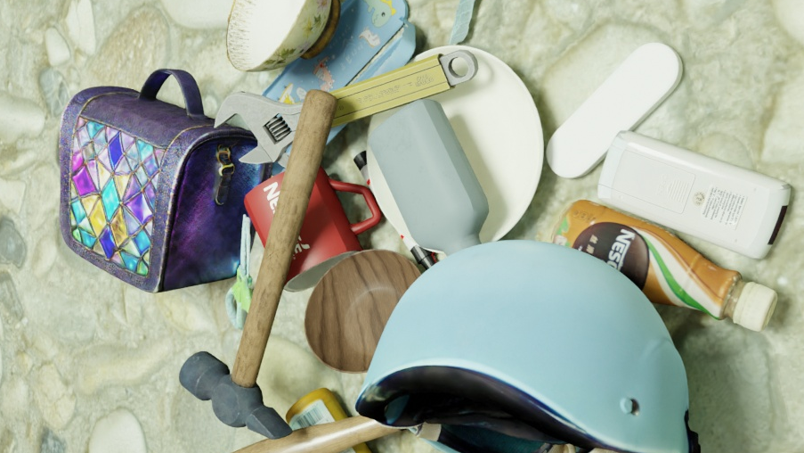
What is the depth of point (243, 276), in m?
0.837
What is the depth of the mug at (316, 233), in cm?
79.7
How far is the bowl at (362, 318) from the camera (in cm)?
74.2
